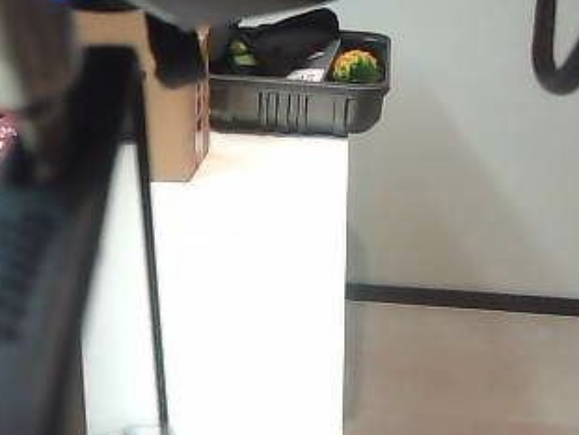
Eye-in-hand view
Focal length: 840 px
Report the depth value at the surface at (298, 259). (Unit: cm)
107.1 cm.
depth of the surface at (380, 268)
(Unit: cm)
253.0 cm.
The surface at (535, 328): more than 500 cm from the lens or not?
Nope.
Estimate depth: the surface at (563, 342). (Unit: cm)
240.9 cm.
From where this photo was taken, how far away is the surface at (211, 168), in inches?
54.2 in.
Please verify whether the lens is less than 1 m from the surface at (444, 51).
Nope.
